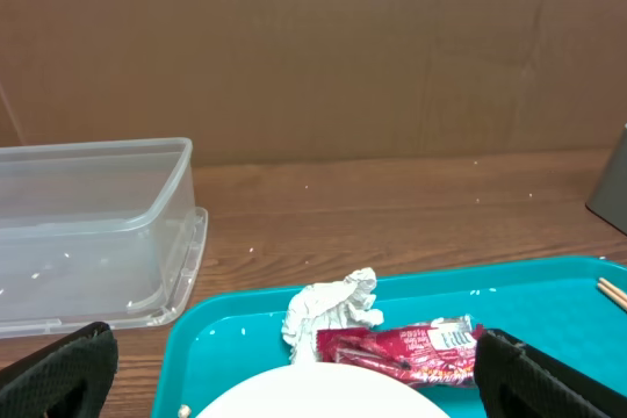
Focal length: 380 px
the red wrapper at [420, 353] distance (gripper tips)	21.2 centimetres
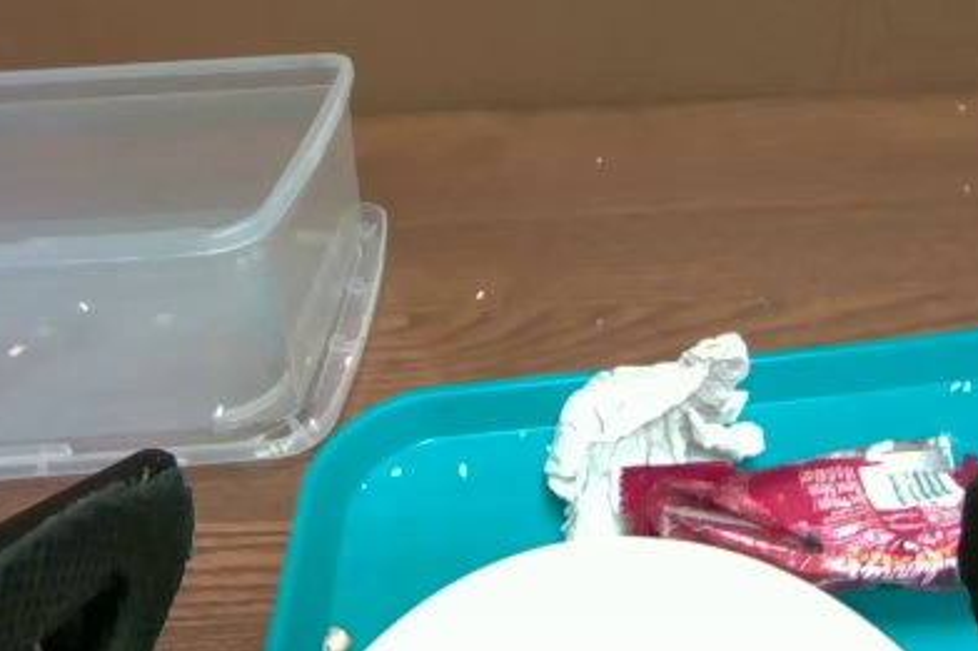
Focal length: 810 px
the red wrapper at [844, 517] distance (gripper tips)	21.2 centimetres
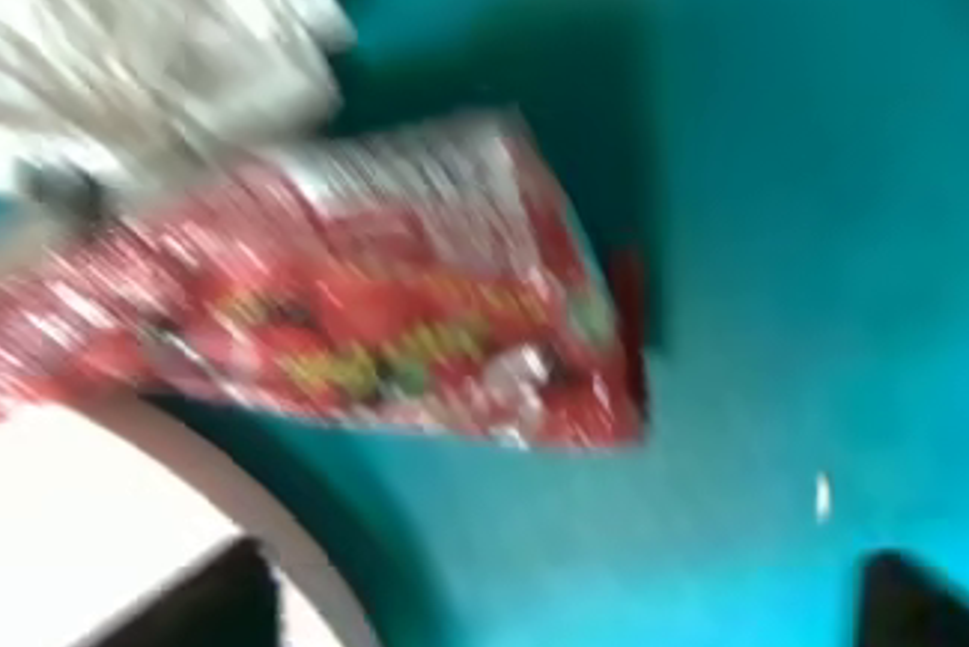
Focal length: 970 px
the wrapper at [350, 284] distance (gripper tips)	6.3 centimetres
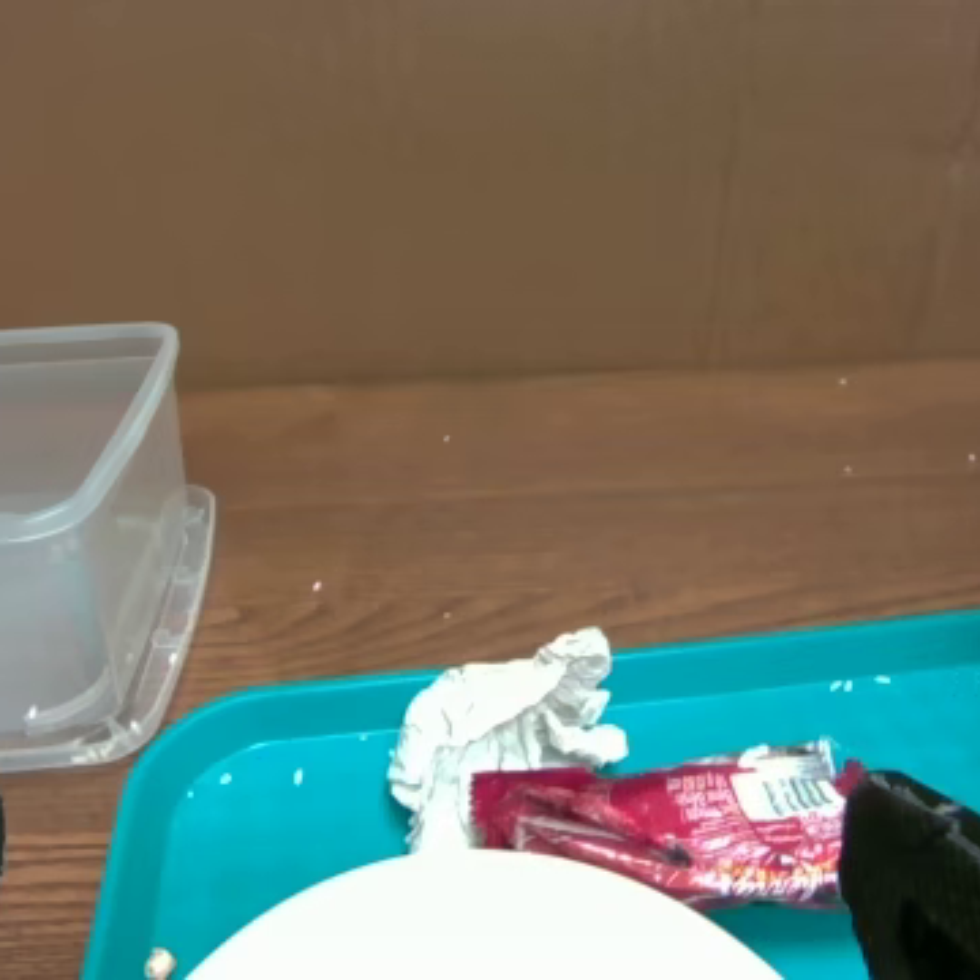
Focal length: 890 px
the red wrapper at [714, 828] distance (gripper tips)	21.2 centimetres
